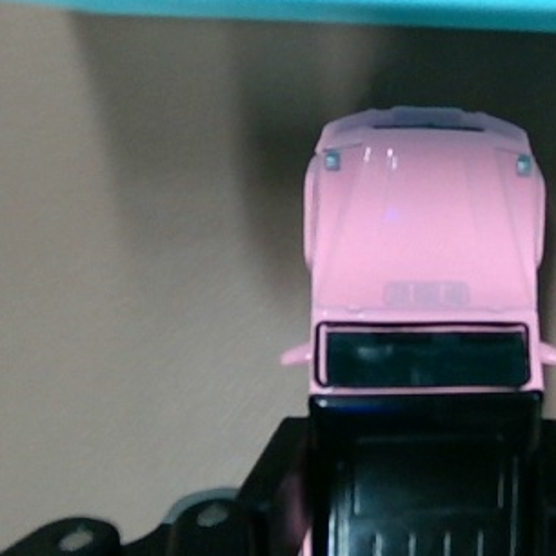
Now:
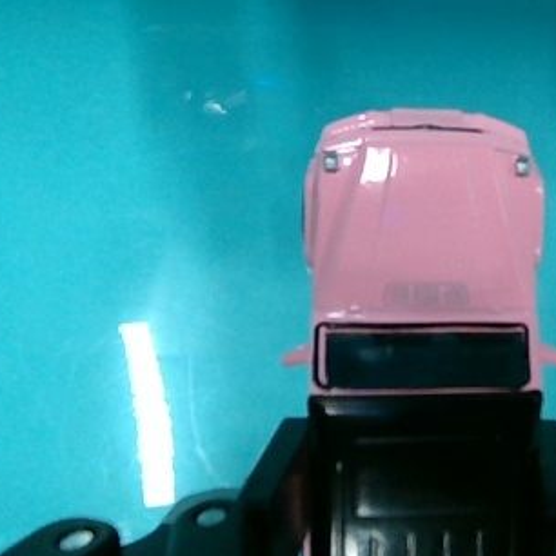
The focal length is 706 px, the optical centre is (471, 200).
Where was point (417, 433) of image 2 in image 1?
moved
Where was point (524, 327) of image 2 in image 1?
moved
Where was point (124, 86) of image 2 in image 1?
out of view
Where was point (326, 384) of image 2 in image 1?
moved
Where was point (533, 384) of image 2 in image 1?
moved
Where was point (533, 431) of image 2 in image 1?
on the gripper
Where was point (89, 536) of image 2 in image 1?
on the gripper
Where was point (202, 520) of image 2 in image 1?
on the gripper
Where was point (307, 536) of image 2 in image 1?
on the gripper
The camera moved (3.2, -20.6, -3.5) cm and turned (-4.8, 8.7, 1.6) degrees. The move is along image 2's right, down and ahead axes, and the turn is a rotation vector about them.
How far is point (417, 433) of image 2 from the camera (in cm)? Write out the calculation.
Match in image 1: it moved, so can't triangulate
Estimated depth: about 13.8 cm
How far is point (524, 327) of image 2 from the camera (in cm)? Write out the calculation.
Match in image 1: it moved, so can't triangulate
Estimated depth: about 14.7 cm
